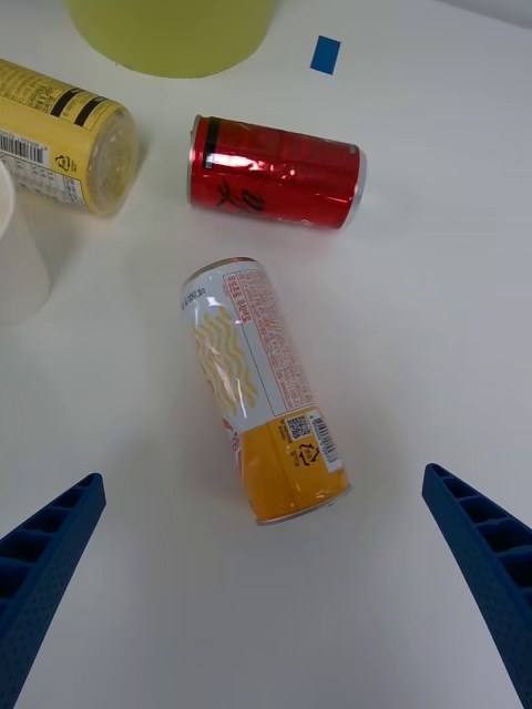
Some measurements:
(1) Reading the photo as a north-up map, which of the yellow-label bottle located at x=69, y=144 or the orange-and-white can located at x=283, y=451 would you reach first when walking in from its northern edge?
Solution: the yellow-label bottle
(2) Seen from the camera, does reaching the orange-and-white can located at x=283, y=451 from its right put the hand between the yellow-label bottle located at x=69, y=144 and the orange-and-white can located at x=283, y=451?
Solution: no
(3) After a top-bottom mirror of this image, would the yellow-label bottle located at x=69, y=144 sit in the left or right half?
Solution: left
